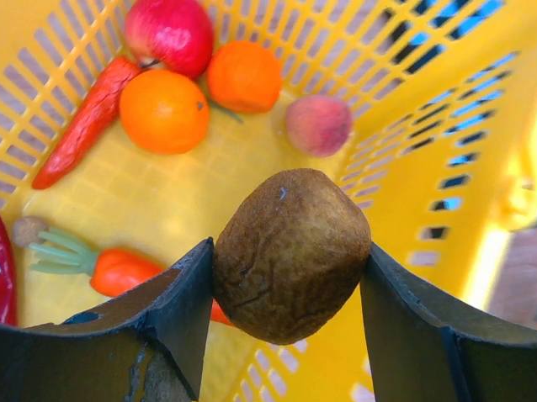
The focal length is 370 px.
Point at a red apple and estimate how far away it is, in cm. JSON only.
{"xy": [168, 24], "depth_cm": 30.5}
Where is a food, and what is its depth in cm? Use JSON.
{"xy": [292, 248], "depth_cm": 11.4}
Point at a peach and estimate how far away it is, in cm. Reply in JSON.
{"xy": [319, 118], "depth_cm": 34.5}
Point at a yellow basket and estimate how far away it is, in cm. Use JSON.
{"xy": [448, 69], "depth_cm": 27.4}
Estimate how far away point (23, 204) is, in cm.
32.1
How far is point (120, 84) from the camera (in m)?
0.324
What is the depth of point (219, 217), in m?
0.367
